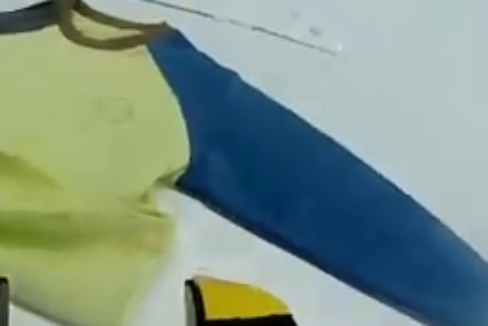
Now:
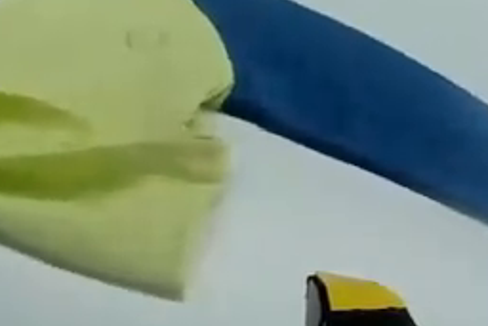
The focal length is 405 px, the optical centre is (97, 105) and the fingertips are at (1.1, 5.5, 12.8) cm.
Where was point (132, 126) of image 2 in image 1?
[92, 193]
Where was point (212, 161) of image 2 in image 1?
[160, 235]
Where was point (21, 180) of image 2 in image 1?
out of view
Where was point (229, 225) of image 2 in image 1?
[168, 290]
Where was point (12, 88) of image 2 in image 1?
out of view
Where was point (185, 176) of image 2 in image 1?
[134, 244]
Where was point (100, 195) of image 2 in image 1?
[57, 250]
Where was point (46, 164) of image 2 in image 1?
[13, 218]
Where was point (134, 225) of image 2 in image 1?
[84, 280]
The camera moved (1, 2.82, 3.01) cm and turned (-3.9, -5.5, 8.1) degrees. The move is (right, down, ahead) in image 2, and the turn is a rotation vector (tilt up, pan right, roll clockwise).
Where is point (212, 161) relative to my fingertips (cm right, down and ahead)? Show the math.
Same point in image 1: (160, 235)
Lens distortion: too large to triangulate
Depth ≈ 22.2 cm
Right of the camera ≈ 6.6 cm
Down from the camera ≈ 3.2 cm
Offset = (right, down, depth) − fingertips = (6.6, 3.2, 22.2) − (1.1, 5.5, 12.8) = (5.5, -2.3, 9.4) cm
Between the fingers? no
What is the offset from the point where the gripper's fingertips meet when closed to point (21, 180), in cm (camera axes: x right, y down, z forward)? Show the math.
Same point in image 1: out of view, so can't triangulate
Depth ≈ 24.0 cm
Right of the camera ≈ -4.6 cm
Down from the camera ≈ 4.6 cm
Offset = (right, down, depth) − fingertips = (-4.6, 4.6, 24.0) − (1.1, 5.5, 12.8) = (-5.7, -0.9, 11.2) cm
Between the fingers? no
